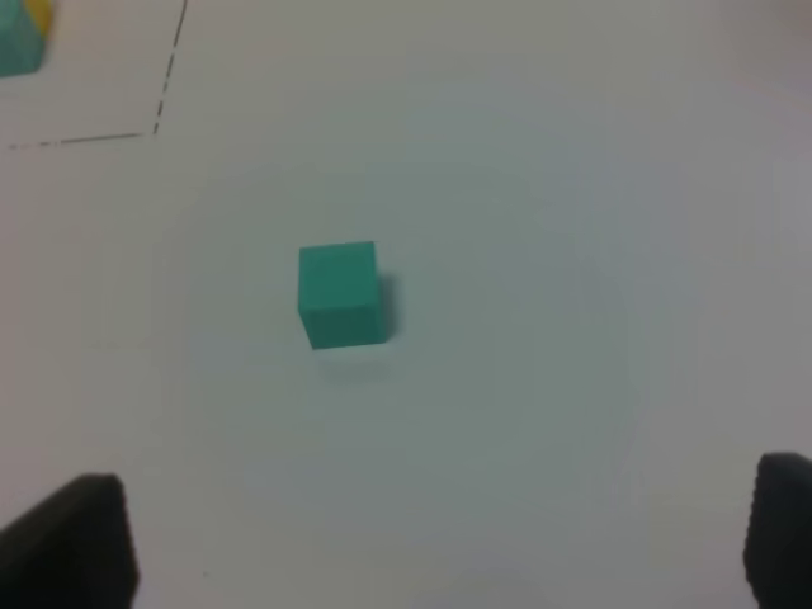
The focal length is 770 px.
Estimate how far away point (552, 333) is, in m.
0.411
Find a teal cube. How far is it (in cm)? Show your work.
Pixel: (339, 291)
Endpoints: (334, 245), (345, 345)
Size in the image = sqrt((345 - 334)^2 + (345 - 245)^2) = 101 px
Physical size: about 5.3 cm
Depth = focal length * physical size / size in the image = 770 * 5.3 / 101 = 40.4 cm
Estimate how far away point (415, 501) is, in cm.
36.2
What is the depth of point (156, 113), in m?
0.537
